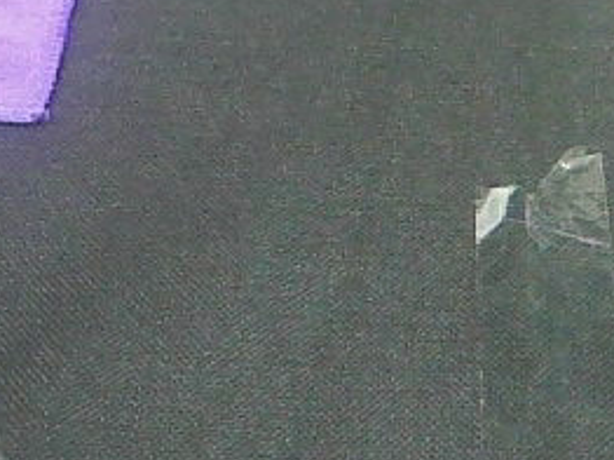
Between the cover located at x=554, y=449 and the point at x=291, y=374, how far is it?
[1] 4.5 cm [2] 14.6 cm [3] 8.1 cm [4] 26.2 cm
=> [3] 8.1 cm
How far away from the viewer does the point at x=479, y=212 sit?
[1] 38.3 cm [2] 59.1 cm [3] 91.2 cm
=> [1] 38.3 cm
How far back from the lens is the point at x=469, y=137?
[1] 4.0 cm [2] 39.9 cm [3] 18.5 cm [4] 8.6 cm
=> [2] 39.9 cm
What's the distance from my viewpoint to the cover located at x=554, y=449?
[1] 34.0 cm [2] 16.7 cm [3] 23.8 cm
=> [1] 34.0 cm
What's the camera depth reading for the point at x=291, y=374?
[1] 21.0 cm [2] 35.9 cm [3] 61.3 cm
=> [2] 35.9 cm
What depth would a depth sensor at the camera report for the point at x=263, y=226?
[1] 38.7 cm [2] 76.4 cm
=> [1] 38.7 cm
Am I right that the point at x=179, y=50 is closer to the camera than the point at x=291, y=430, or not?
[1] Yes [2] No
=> [2] No
